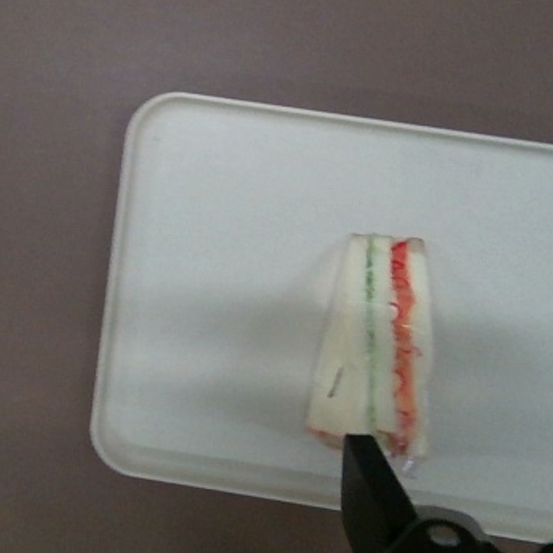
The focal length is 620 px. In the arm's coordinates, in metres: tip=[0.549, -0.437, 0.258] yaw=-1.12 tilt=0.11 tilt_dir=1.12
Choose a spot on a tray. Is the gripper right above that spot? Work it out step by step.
Tray: pixel (207, 251)
Spot straight below the gripper: (218, 288)
Offset right in the image ~ -0.007 m
Offset up in the image ~ 0.025 m
Image right, in the arm's axes = (cos(yaw), sin(yaw)) = (cos(-1.12), sin(-1.12)) = (0.436, -0.900)
Image up, in the arm's axes = (-sin(yaw), cos(yaw)) = (0.900, 0.436)
Move = offset right * image right + offset up * image up = -0.007 * (0.436, -0.900) + 0.025 * (0.900, 0.436) = (0.019, 0.017) m
Target = tip + move = (0.549, -0.437) + (0.019, 0.017) = (0.568, -0.420) m
Length of the move = sqrt(0.019**2 + 0.017**2) = 0.025 m
Lined up (within 0.02 m)? 0.025 >= 0.02, so no
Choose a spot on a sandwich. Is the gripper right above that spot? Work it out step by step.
Sandwich: pixel (373, 354)
Spot straight below the gripper: (218, 288)
Offset right in the image ~ 0.106 m
Offset up in the image ~ -0.046 m
Image right, in the arm's axes = (cos(yaw), sin(yaw)) = (cos(-1.12), sin(-1.12)) = (0.436, -0.900)
Image up, in the arm's axes = (-sin(yaw), cos(yaw)) = (0.900, 0.436)
Move = offset right * image right + offset up * image up = 0.106 * (0.436, -0.900) + (-0.046) * (0.900, 0.436) = (0.005, -0.115) m
Target = tip + move = (0.549, -0.437) + (0.005, -0.115) = (0.554, -0.552) m
Length of the move = sqrt(0.005**2 + (-0.115)**2) = 0.115 m
Lined up (within 0.02 m)? 0.115 >= 0.02, so no
